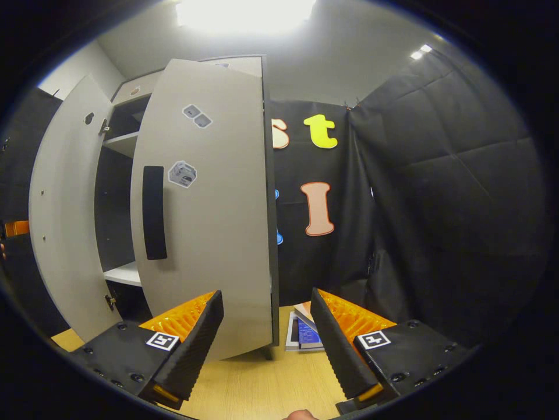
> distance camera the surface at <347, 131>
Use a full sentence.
From the lens, the surface at <347, 131> is about 1037 mm away.
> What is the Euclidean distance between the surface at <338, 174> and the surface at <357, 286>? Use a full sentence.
The Euclidean distance from the surface at <338, 174> to the surface at <357, 286> measures 734 mm.
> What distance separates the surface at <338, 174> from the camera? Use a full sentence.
The distance between the camera and the surface at <338, 174> comes out to 997 mm.
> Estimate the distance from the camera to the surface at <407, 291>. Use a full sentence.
As far as I can tell, the surface at <407, 291> is 670 mm from the camera.
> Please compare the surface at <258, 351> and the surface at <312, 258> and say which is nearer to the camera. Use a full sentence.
Of the surface at <258, 351> and the surface at <312, 258>, nearest the camera position is the surface at <258, 351>.
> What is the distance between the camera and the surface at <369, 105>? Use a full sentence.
The surface at <369, 105> has a depth from the camera of 842 mm.
